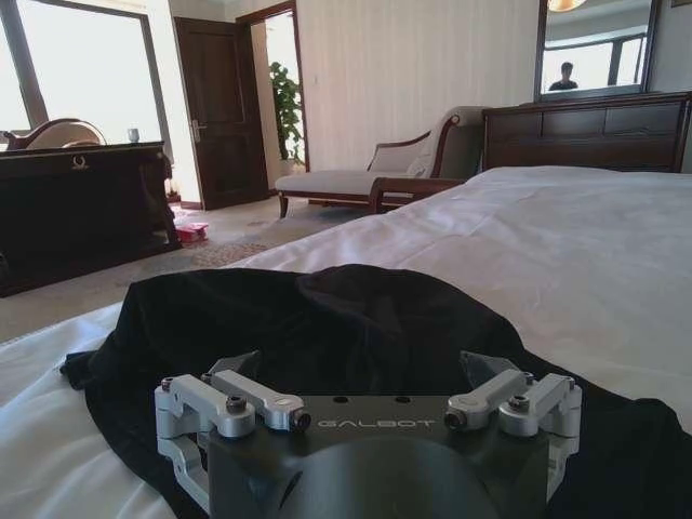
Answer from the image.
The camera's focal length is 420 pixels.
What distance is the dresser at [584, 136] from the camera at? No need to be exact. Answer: 263 centimeters
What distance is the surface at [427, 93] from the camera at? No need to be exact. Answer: 367 centimeters
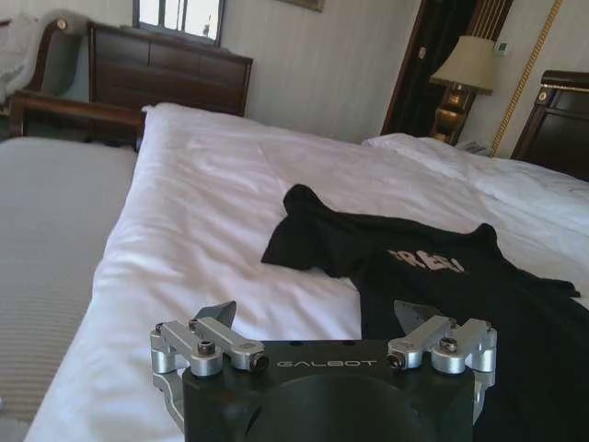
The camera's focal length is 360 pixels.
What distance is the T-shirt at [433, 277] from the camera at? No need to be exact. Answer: 58 centimeters
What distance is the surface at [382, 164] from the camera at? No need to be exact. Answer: 133 centimeters
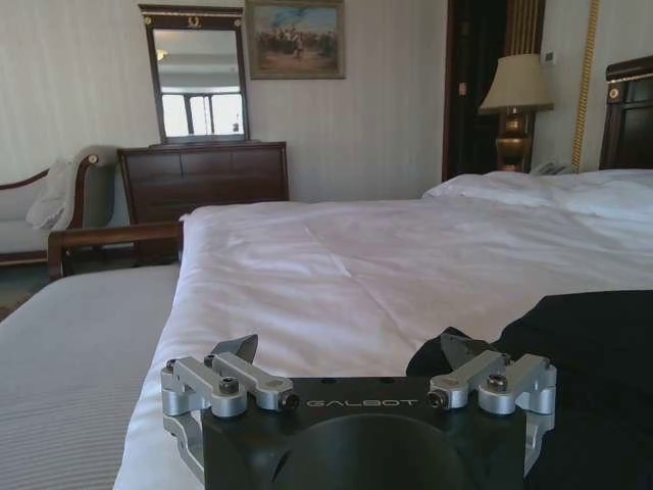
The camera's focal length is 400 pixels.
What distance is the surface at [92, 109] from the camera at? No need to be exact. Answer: 304 centimeters
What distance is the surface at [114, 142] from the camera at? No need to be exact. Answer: 313 centimeters
